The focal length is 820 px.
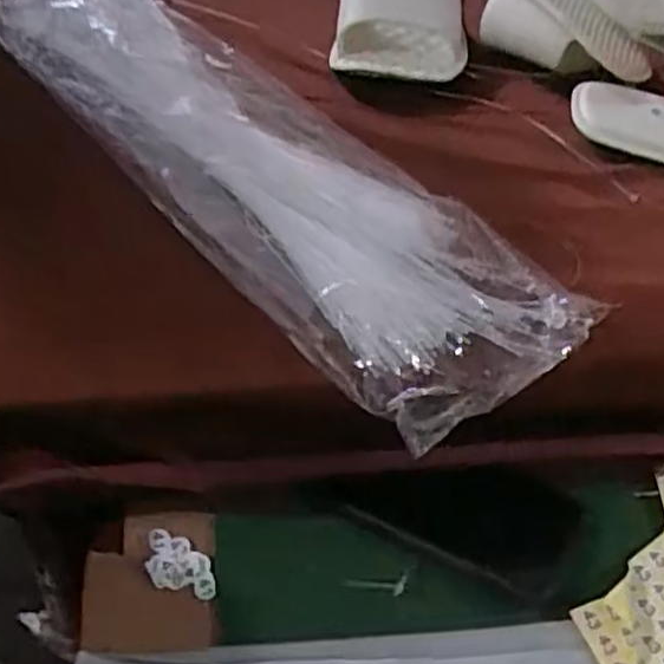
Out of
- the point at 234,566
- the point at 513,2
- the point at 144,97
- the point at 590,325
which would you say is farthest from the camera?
the point at 513,2

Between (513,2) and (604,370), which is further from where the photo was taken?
(513,2)

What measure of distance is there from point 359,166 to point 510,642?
27.4cm

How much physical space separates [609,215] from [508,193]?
0.204 ft

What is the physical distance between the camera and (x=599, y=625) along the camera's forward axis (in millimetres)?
422

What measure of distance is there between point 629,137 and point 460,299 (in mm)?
227

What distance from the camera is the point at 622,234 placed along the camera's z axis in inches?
18.65

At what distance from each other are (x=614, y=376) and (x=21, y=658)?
3.078ft

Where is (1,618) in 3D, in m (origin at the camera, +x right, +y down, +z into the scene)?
(-0.430, 0.373, 1.077)

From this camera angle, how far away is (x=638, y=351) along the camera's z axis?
0.423 metres

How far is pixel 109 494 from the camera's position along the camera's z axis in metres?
0.445

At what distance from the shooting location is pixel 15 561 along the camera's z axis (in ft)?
3.525

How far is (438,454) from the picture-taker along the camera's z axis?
432 millimetres

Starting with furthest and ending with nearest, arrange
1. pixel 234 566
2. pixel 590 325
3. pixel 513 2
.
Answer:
1. pixel 513 2
2. pixel 234 566
3. pixel 590 325

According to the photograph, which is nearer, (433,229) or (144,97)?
(433,229)

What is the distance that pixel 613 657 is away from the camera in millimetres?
411

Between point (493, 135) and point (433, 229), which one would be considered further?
point (493, 135)

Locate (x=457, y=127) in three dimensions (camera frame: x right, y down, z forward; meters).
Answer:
(0.086, -0.140, 0.554)

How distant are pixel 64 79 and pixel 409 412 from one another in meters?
0.355

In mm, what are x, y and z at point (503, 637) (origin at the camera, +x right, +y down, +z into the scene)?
(87, 155, 416)

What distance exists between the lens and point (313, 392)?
0.396 meters

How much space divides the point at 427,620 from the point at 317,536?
0.073 meters

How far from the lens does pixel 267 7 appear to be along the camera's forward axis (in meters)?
0.683
